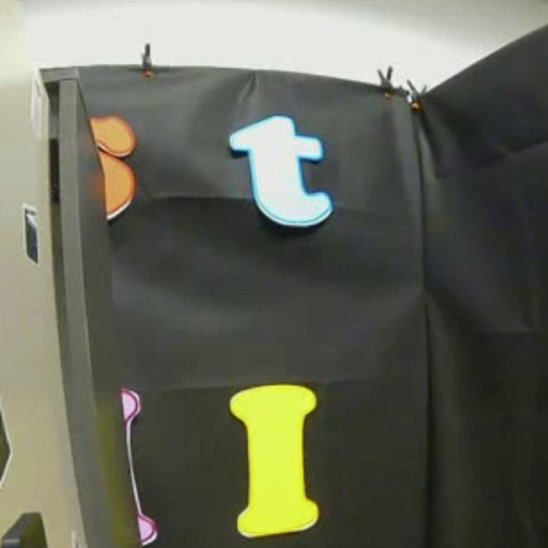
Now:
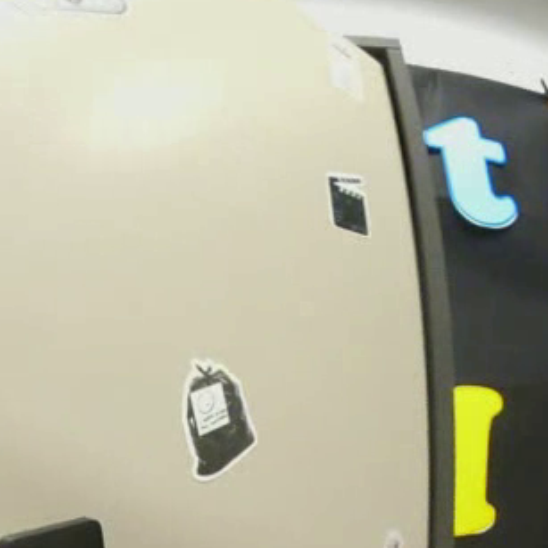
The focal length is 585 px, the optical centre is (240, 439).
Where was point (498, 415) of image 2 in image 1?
[312, 412]
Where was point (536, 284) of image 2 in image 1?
[359, 279]
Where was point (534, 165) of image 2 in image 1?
[361, 158]
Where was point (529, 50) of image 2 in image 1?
[366, 41]
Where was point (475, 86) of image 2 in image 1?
[302, 83]
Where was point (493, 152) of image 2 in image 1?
[309, 149]
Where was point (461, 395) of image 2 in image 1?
[269, 395]
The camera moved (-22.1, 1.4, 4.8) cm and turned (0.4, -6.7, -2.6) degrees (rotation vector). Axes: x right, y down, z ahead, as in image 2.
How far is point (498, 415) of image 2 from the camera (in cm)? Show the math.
Match in image 1: (312, 412)
Lens distortion: too large to triangulate
Depth: about 102.7 cm
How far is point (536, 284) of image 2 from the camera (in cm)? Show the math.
Match in image 1: (359, 279)
Lens distortion: too large to triangulate
Depth: about 100.6 cm
